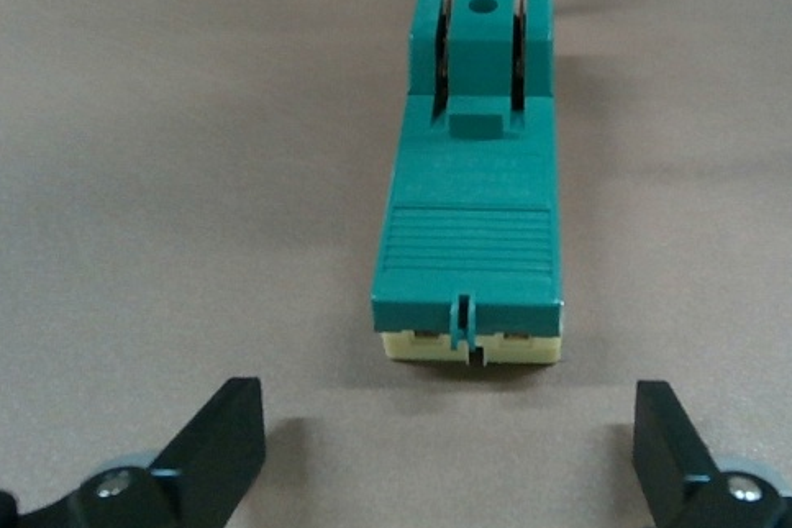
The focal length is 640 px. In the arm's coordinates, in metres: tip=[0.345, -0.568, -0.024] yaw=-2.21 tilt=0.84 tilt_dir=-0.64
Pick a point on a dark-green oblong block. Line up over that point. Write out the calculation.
Dark-green oblong block: at (471, 191)
Going straight down, the gripper lands at: (448, 419)
Offset right in the image ≈ 0.008 m
Offset up in the image ≈ 0.042 m
Image right, in the arm's axes = (cos(yaw), sin(yaw)) = (cos(-2.21), sin(-2.21)) = (-0.597, -0.803)
Image up, in the arm's axes = (-sin(yaw), cos(yaw)) = (0.803, -0.597)
Move = offset right × image right + offset up × image up = 0.008 × (-0.597, -0.803) + 0.042 × (0.803, -0.597) = (0.029, -0.031) m
Target = tip + move = (0.345, -0.568) + (0.029, -0.031) = (0.374, -0.599) m
Distance to move = √(0.029² + (-0.031)²) = 0.042 m
Lined up before moving (within 0.02 m)? 0.042 ≥ 0.02, so no
